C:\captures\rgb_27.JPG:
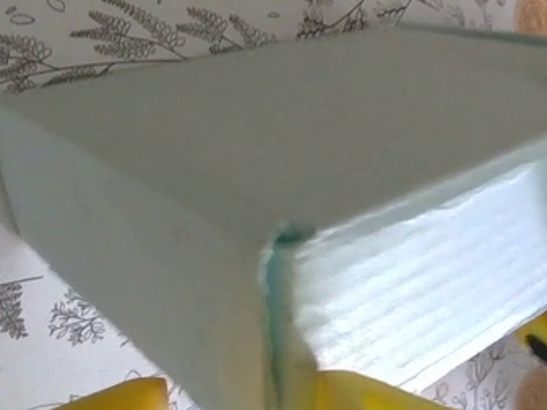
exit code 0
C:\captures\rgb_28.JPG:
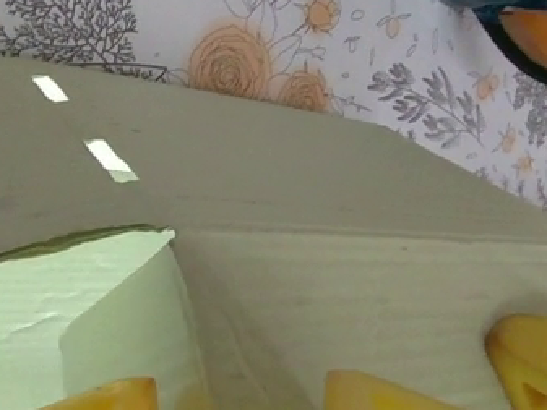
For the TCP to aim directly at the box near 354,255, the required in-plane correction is 2.2 centimetres to the right and 0.4 centimetres up.
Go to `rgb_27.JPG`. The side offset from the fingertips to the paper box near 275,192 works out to 0.5 centimetres to the right.
